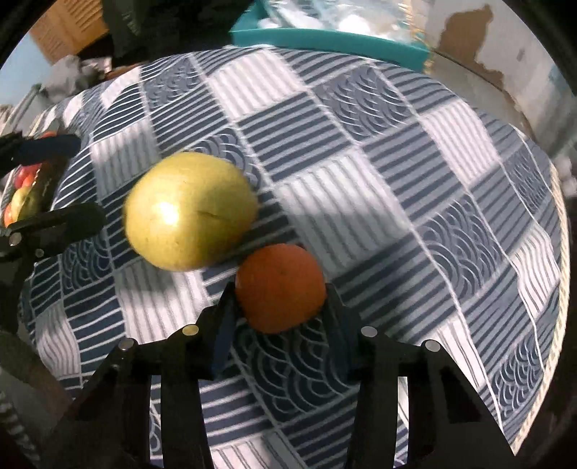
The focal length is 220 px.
> Is it true that the yellow pear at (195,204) is anywhere but the right half of the image?
yes
> If the items were numbered upward starting from the bottom of the picture, which of the yellow pear or the small orange at (279,284) gets the smaller number?
the small orange
